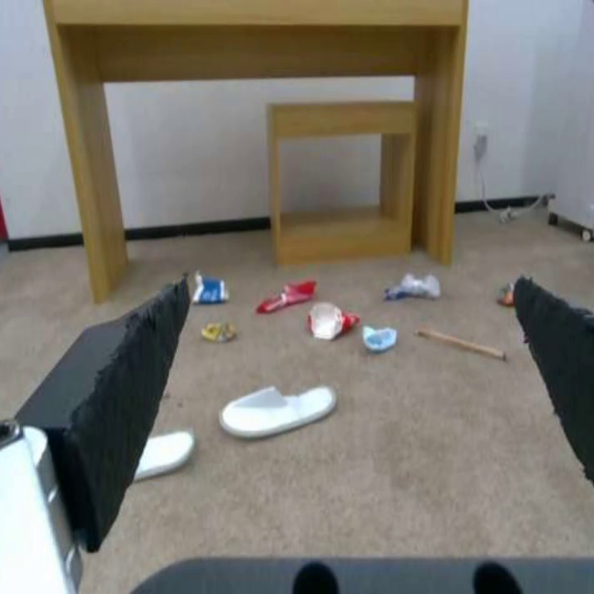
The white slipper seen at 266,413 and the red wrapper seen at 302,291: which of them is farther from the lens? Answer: The red wrapper
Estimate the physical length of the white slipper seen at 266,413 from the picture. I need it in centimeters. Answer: 25.8 centimeters
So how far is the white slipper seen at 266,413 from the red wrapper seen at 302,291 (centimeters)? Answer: 54.4 centimeters
